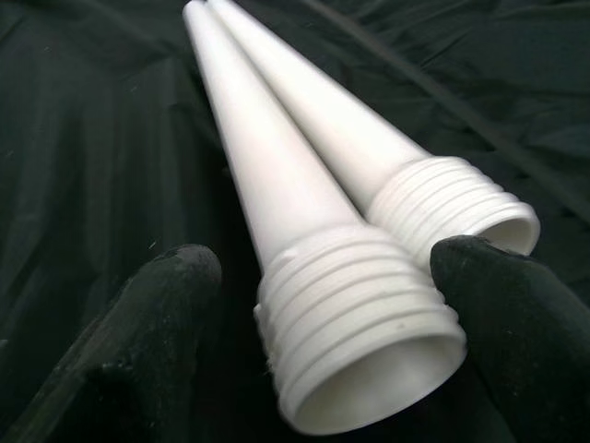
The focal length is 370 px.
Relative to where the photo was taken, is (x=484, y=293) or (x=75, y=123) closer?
(x=484, y=293)

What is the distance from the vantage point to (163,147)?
22.4cm

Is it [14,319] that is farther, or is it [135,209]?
[135,209]

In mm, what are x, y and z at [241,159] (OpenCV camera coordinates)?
(-22, -23, 150)

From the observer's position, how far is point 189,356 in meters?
0.073

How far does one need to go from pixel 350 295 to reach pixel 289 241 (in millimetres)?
31

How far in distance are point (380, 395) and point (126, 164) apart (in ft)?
0.592

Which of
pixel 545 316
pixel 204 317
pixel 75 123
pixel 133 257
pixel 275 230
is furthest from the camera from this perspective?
pixel 75 123

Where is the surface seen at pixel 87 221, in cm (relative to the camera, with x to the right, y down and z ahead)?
(-9.7, 0.2, 17.3)

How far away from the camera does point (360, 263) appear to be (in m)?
0.084

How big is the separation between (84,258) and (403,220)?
13.0 centimetres

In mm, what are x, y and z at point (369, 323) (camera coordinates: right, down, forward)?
(14, 21, 72)

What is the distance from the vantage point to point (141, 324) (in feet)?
0.197

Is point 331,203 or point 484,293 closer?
point 484,293

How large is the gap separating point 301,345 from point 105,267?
114mm

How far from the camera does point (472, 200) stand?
10.3cm

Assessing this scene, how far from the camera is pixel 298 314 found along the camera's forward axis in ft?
0.257

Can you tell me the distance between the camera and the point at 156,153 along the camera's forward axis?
0.219m

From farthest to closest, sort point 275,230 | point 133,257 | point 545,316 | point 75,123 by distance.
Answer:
point 75,123
point 133,257
point 275,230
point 545,316

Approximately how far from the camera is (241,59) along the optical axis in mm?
218

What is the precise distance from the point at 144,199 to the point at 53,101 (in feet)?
0.443

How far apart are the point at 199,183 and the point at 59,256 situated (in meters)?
0.073

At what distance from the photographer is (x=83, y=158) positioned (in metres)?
0.212
